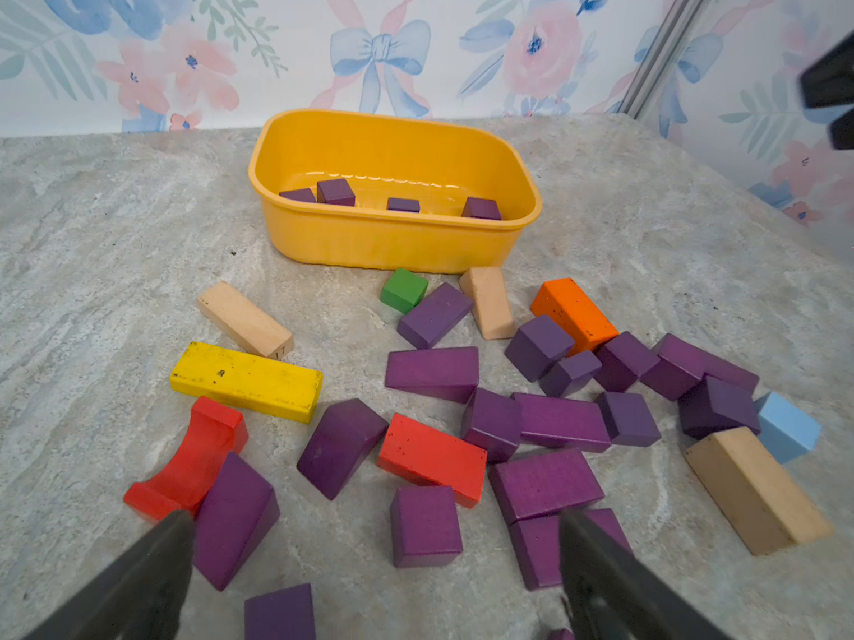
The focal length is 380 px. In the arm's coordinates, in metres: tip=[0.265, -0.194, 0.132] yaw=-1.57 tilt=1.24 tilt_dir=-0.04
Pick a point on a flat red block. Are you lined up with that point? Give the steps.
Flat red block: pixel (432, 459)
Going straight down, the gripper lands at: (349, 607)
Gap right in the image ≈ 0.044 m
Gap up in the image ≈ 0.063 m
Image right, in the arm's axes = (cos(yaw), sin(yaw)) = (cos(-1.57), sin(-1.57)) = (0.001, -1.000)
Image up, in the arm's axes = (-sin(yaw), cos(yaw)) = (1.000, 0.001)
Move = gap right · image right + gap up · image up = 0.044 · (0.001, -1.000) + 0.063 · (1.000, 0.001) = (0.063, -0.044) m
New position = tip + move = (0.265, -0.194) + (0.063, -0.044) = (0.328, -0.238) m
Distance to move = √(0.063² + (-0.044)²) = 0.077 m
Lined up (within 0.02 m)? 0.077 ≥ 0.02, so no
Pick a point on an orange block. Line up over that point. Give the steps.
Orange block: pixel (572, 313)
Going straight down, the gripper lands at: (349, 607)
Gap right in the image ≈ 0.160 m
Gap up in the image ≈ 0.167 m
Image right, in the arm's axes = (cos(yaw), sin(yaw)) = (cos(-1.57), sin(-1.57)) = (0.001, -1.000)
Image up, in the arm's axes = (-sin(yaw), cos(yaw)) = (1.000, 0.001)
Move = gap right · image right + gap up · image up = 0.160 · (0.001, -1.000) + 0.167 · (1.000, 0.001) = (0.167, -0.160) m
New position = tip + move = (0.265, -0.194) + (0.167, -0.160) = (0.432, -0.354) m
Distance to move = √(0.167² + (-0.160)²) = 0.231 m
Lined up already (within 0.02 m)? 0.231 ≥ 0.02, so no
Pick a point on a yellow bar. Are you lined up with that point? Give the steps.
Yellow bar: pixel (245, 381)
Going straight down, the gripper lands at: (349, 607)
Gap right in the image ≈ -0.071 m
Gap up in the image ≈ 0.104 m
Image right, in the arm's axes = (cos(yaw), sin(yaw)) = (cos(-1.57), sin(-1.57)) = (0.001, -1.000)
Image up, in the arm's axes = (-sin(yaw), cos(yaw)) = (1.000, 0.001)
Move = gap right · image right + gap up · image up = -0.071 · (0.001, -1.000) + 0.104 · (1.000, 0.001) = (0.104, 0.071) m
New position = tip + move = (0.265, -0.194) + (0.104, 0.071) = (0.369, -0.123) m
Distance to move = √(0.104² + 0.071²) = 0.126 m
Lined up (within 0.02 m)? 0.126 ≥ 0.02, so no
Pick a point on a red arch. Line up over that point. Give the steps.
Red arch: pixel (190, 462)
Going straight down, the gripper lands at: (349, 607)
Gap right in the image ≈ -0.090 m
Gap up in the image ≈ 0.057 m
Image right, in the arm's axes = (cos(yaw), sin(yaw)) = (cos(-1.57), sin(-1.57)) = (0.001, -1.000)
Image up, in the arm's axes = (-sin(yaw), cos(yaw)) = (1.000, 0.001)
Move = gap right · image right + gap up · image up = -0.090 · (0.001, -1.000) + 0.057 · (1.000, 0.001) = (0.057, 0.090) m
New position = tip + move = (0.265, -0.194) + (0.057, 0.090) = (0.322, -0.104) m
Distance to move = √(0.057² + 0.090²) = 0.107 m
Lined up already (within 0.02 m)? 0.107 ≥ 0.02, so no
